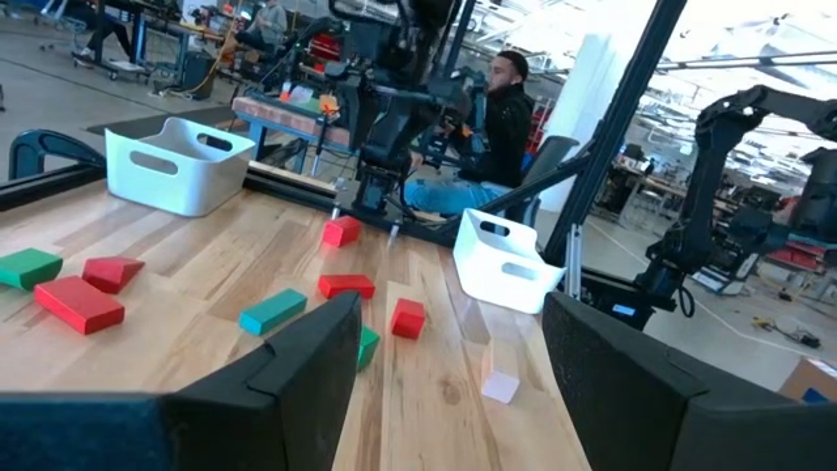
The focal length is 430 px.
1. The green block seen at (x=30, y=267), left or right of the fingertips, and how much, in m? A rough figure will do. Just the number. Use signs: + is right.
-0.33
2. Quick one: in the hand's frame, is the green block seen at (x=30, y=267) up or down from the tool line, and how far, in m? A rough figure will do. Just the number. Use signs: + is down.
0.08
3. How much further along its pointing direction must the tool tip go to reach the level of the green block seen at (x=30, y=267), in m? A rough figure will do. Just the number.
0.21
